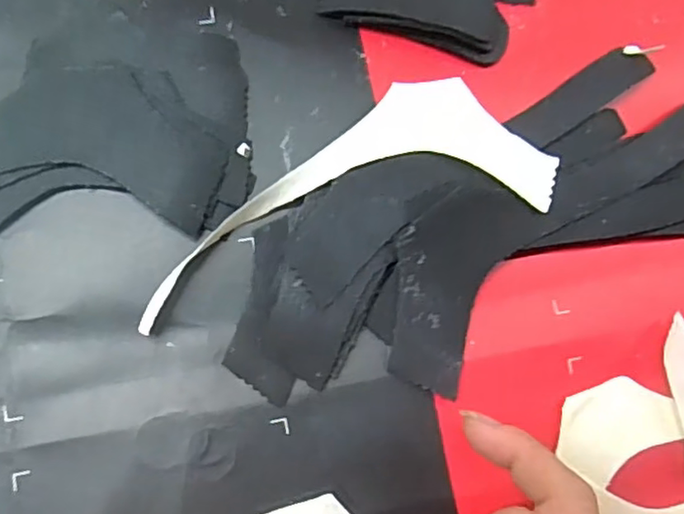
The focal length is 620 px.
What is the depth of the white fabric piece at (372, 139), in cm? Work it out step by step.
Edges: (154, 290), (559, 162)
Physical span ≈ 16.6 cm
Span in the image = √((559 - 154)² + (290 - 162)²) = 425 px
Distance = focal length × physical span / span in the image = 620 × 16.6 / 425 = 24.2 cm
